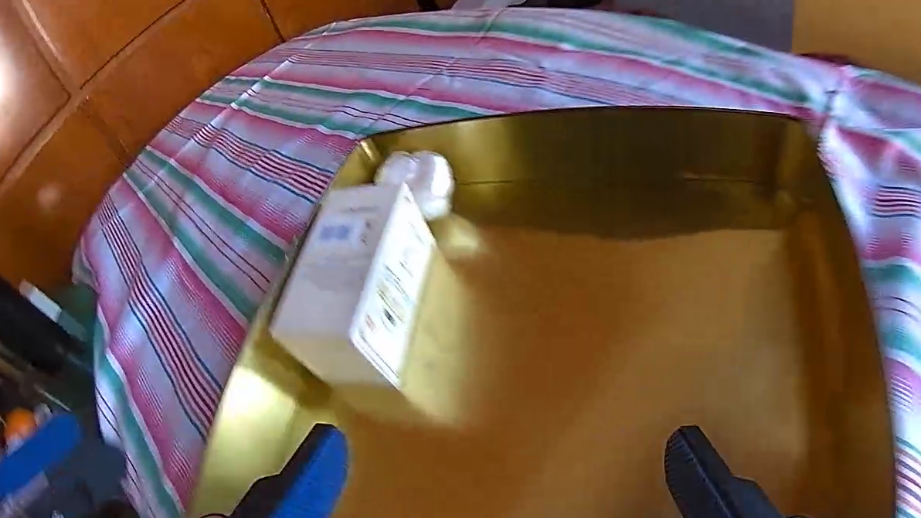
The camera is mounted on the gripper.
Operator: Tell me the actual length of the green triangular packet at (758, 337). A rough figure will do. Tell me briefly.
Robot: The camera can't see the green triangular packet from here.
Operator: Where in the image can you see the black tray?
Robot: I'd need a view that shows the black tray, and this one doesn't.
